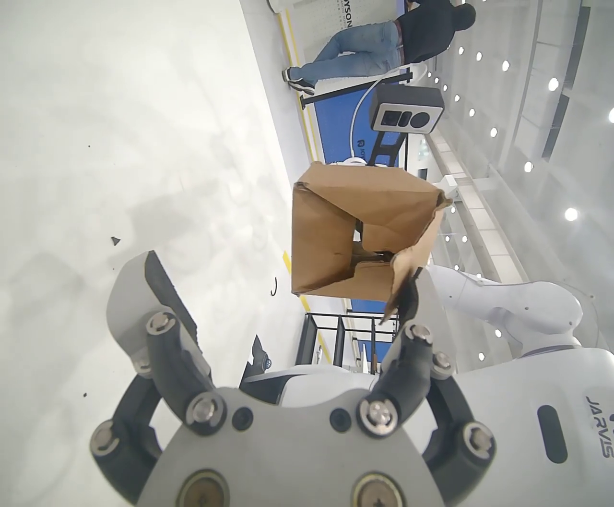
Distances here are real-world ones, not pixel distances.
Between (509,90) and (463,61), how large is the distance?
1.571m

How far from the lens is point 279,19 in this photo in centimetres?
211.1

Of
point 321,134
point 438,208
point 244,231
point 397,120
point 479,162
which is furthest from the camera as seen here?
point 479,162

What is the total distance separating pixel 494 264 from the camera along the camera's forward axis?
379.4cm

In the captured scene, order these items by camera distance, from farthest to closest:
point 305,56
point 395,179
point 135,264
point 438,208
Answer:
point 305,56 → point 395,179 → point 438,208 → point 135,264

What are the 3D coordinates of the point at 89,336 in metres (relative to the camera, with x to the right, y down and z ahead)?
(-0.162, 0.063, 0.173)

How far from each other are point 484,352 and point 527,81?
432.6 centimetres

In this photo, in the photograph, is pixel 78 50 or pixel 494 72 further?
pixel 494 72

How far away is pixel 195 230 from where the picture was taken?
291 mm

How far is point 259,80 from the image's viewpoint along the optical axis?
45.6 centimetres

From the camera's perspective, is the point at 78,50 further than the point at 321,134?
No

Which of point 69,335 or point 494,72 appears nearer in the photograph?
point 69,335

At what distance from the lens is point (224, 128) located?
34.8 cm

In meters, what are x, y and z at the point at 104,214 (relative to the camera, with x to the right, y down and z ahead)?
(-0.160, -0.037, 0.188)

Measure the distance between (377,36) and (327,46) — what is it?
1.580ft

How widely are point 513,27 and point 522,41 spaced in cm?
31.9

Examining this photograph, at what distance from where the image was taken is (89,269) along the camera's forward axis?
0.577ft

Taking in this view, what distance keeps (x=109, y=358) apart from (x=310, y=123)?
3246 millimetres

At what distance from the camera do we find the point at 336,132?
2871 millimetres

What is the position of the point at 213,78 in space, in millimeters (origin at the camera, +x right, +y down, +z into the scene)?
(-116, -260, 321)

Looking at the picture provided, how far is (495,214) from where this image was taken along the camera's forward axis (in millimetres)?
4238

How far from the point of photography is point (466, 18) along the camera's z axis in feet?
5.279

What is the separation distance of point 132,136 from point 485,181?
5885 mm
